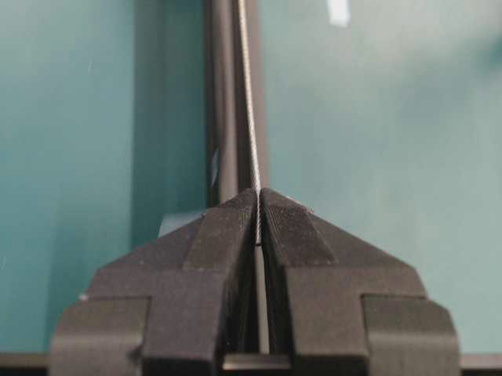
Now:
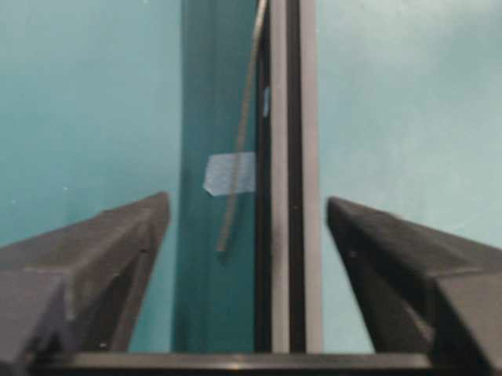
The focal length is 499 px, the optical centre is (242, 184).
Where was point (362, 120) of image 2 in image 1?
[322, 172]
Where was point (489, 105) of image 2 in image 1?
[454, 149]
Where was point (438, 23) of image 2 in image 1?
[399, 68]
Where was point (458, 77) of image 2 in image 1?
[420, 123]
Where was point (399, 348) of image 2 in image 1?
on the gripper
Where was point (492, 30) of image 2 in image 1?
[454, 72]
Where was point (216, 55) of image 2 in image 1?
[167, 111]
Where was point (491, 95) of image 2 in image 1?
[455, 139]
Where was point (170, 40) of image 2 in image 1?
[117, 98]
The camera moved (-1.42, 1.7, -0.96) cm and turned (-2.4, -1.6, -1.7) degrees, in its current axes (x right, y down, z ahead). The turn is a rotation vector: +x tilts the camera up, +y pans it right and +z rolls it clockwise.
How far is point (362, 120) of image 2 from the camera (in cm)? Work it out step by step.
Same point in image 1: (322, 172)
Lens distortion: small
With the camera's turn undone = (322, 172) rotated by (2.4, 1.6, 1.7) degrees = (337, 154)
Parallax in y = 154 − 120 = 34 px
Pixels from centre = 154 − 184 = -30 px
Depth = (focal length × move down − pixels from centre × move ahead) ÷ parallax = (499 × 1.7 − (-30) × (-0.96)) ÷ 34 = (848.3 − 28.8) ÷ 34 = 819.5 ÷ 34 = 24.1 cm
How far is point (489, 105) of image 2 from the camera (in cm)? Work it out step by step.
Same point in image 1: (454, 149)
Lens distortion: small
With the camera's turn undone = (454, 149) rotated by (2.4, 1.6, 1.7) degrees = (473, 134)
Parallax in y = 134 − 105 = 29 px
Pixels from centre = 134 − 184 = -50 px
Depth = (focal length × move down − pixels from centre × move ahead) ÷ parallax = (499 × 1.7 − (-50) × (-0.96)) ÷ 29 = (848.3 − 48) ÷ 29 = 800.3 ÷ 29 = 27.6 cm
